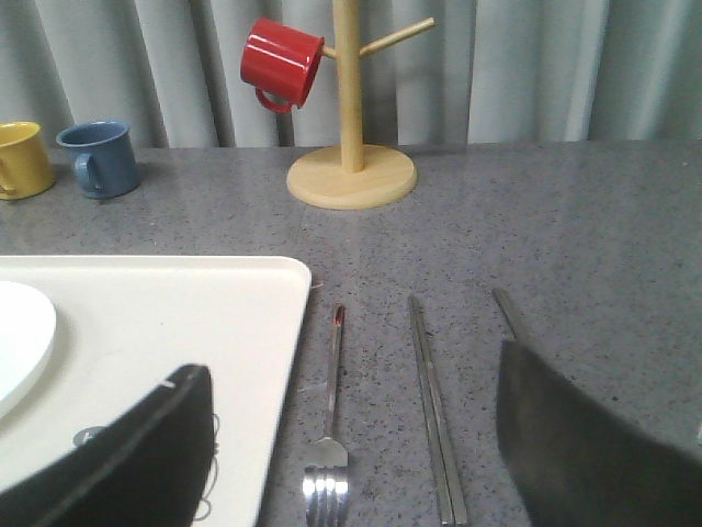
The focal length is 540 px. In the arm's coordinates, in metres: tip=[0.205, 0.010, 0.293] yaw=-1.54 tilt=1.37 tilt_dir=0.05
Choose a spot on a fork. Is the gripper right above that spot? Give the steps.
Fork: pixel (325, 483)
Going straight down, the gripper lands: below the picture
Gap right in the picture ≈ -0.033 m
Gap up in the picture ≈ 0.103 m
Picture right, in the arm's axes = (cos(yaw), sin(yaw)) = (cos(-1.54), sin(-1.54)) = (0.031, -1.000)
Picture up, in the arm's axes = (-sin(yaw), cos(yaw)) = (1.000, 0.031)
Move = gap right × picture right + gap up × picture up = -0.033 × (0.031, -1.000) + 0.103 × (1.000, 0.031) = (0.102, 0.036) m
Target = tip + move = (0.205, 0.010) + (0.102, 0.036) = (0.307, 0.046) m
Length of the move = √(0.102² + 0.036²) = 0.108 m
Lined up (within 0.02 m)? 0.108 ≥ 0.02, so no
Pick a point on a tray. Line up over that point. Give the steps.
Tray: pixel (137, 317)
Going straight down, the gripper lands: below the picture
Gap right in the picture ≈ -0.186 m
Gap up in the picture ≈ 0.249 m
Picture right, in the arm's axes = (cos(yaw), sin(yaw)) = (cos(-1.54), sin(-1.54)) = (0.031, -1.000)
Picture up, in the arm's axes = (-sin(yaw), cos(yaw)) = (1.000, 0.031)
Move = gap right × picture right + gap up × picture up = -0.186 × (0.031, -1.000) + 0.249 × (1.000, 0.031) = (0.243, 0.194) m
Target = tip + move = (0.205, 0.010) + (0.243, 0.194) = (0.448, 0.204) m
Length of the move = √(0.243² + 0.194²) = 0.311 m
Already lined up (within 0.02 m)? 0.311 ≥ 0.02, so no
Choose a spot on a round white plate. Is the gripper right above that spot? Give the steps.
Round white plate: pixel (27, 313)
Going straight down, the gripper lands: below the picture
Gap right in the picture ≈ -0.266 m
Gap up in the picture ≈ 0.244 m
Picture right, in the arm's axes = (cos(yaw), sin(yaw)) = (cos(-1.54), sin(-1.54)) = (0.031, -1.000)
Picture up, in the arm's axes = (-sin(yaw), cos(yaw)) = (1.000, 0.031)
Move = gap right × picture right + gap up × picture up = -0.266 × (0.031, -1.000) + 0.244 × (1.000, 0.031) = (0.236, 0.274) m
Target = tip + move = (0.205, 0.010) + (0.236, 0.274) = (0.441, 0.284) m
Length of the move = √(0.236² + 0.274²) = 0.362 m
Lined up (within 0.02 m)? 0.362 ≥ 0.02, so no
